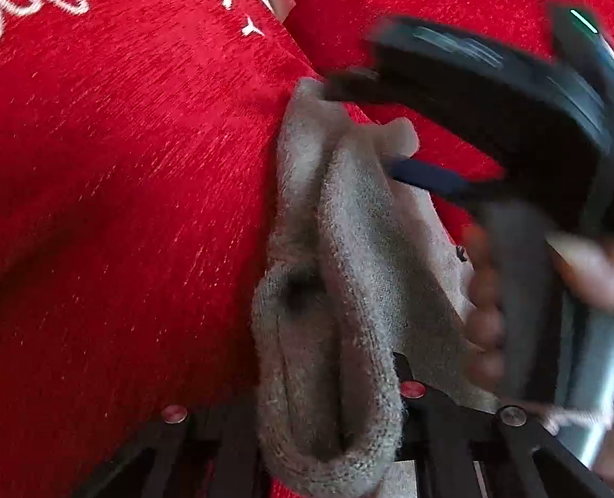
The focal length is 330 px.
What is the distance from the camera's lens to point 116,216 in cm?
9.7

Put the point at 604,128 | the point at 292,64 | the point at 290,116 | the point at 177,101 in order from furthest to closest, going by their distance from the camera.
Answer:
1. the point at 292,64
2. the point at 290,116
3. the point at 177,101
4. the point at 604,128

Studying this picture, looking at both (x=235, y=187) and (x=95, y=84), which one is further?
(x=235, y=187)

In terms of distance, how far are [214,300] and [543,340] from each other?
11.2 cm

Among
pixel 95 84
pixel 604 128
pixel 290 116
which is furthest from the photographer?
pixel 290 116

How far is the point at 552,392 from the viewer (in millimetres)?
72

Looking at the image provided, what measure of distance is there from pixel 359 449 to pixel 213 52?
0.21 metres

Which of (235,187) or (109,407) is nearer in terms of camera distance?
(109,407)

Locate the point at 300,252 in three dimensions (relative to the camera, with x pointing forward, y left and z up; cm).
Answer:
(12.6, 0.2, -0.1)

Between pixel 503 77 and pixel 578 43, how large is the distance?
0.04 metres

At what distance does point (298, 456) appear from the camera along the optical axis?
6.8cm

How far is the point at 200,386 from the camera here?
95mm

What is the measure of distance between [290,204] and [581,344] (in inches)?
4.92

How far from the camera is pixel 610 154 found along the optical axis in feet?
0.19

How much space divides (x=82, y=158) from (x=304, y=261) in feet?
0.30

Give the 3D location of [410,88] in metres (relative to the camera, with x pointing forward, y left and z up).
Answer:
(0.111, -0.039, 0.063)

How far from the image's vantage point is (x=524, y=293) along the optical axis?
0.290ft

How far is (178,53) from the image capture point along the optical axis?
14.2 centimetres

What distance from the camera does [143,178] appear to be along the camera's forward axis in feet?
0.36

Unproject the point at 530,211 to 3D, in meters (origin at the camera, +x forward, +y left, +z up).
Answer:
(0.093, -0.076, 0.013)

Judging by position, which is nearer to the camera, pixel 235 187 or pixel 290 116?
pixel 235 187

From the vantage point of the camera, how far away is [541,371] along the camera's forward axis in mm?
78

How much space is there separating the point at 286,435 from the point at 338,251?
65 millimetres
